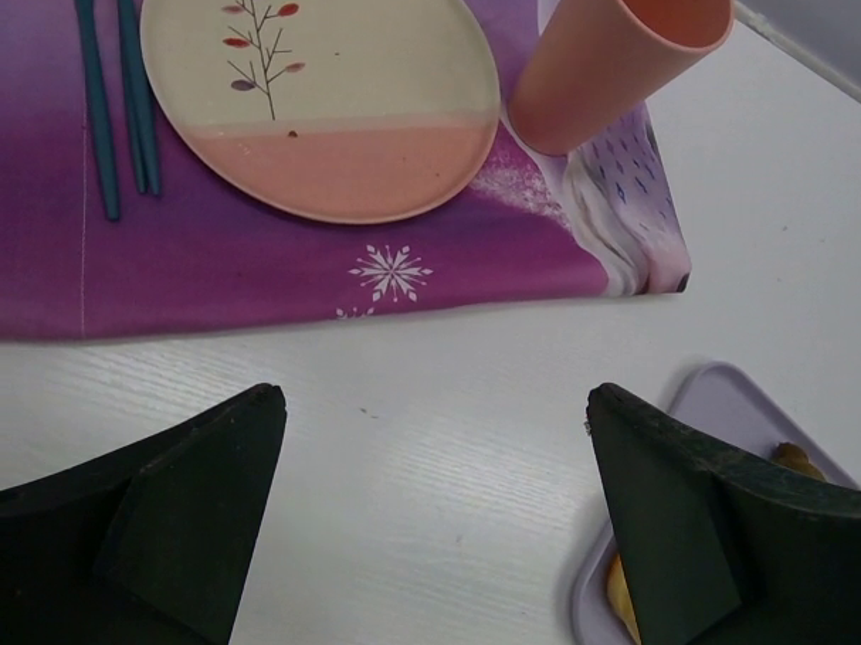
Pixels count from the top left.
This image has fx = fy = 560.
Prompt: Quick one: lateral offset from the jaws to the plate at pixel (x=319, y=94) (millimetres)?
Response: I'd say 74 mm left.

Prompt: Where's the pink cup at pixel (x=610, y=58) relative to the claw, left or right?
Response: Looks like right.

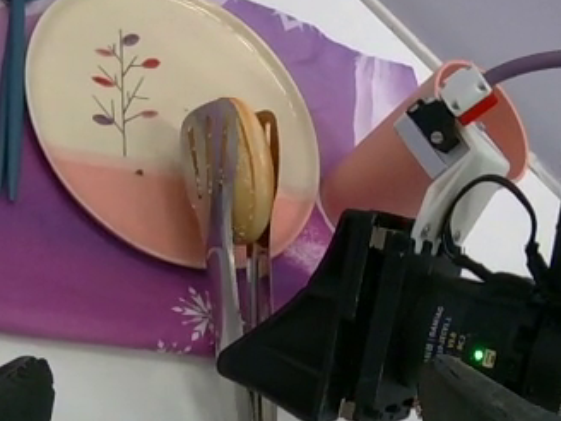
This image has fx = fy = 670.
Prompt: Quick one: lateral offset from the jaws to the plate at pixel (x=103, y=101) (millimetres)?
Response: I'd say 88 mm left.

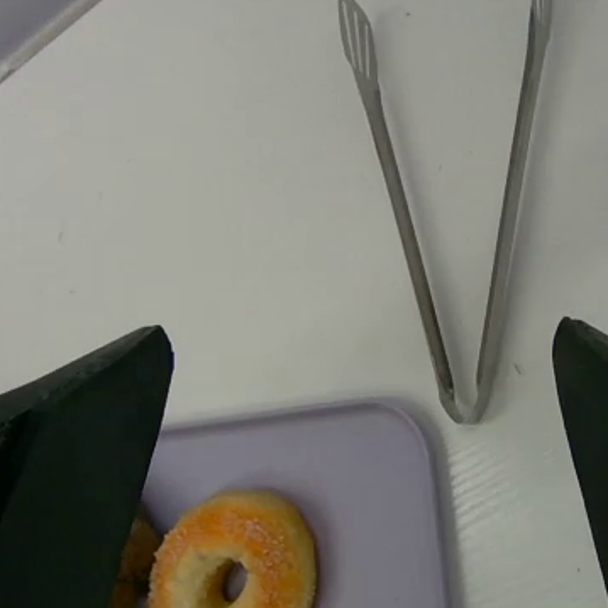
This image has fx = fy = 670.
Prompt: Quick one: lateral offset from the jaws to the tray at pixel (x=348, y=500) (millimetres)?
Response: I'd say 14 mm left.

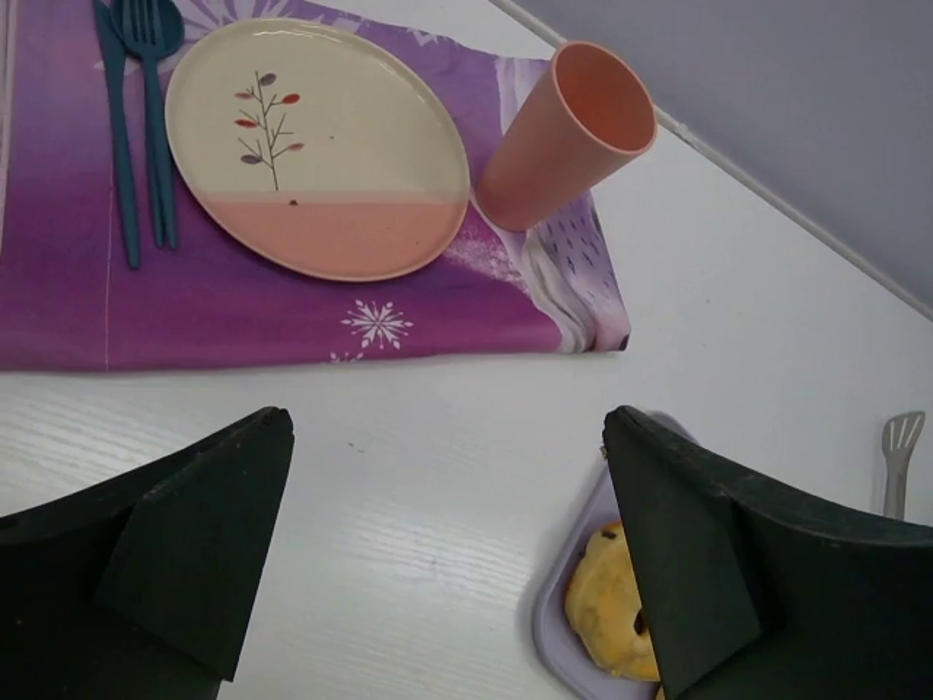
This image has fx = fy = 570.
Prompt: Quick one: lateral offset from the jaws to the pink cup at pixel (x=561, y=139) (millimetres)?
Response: I'd say 64 mm right.

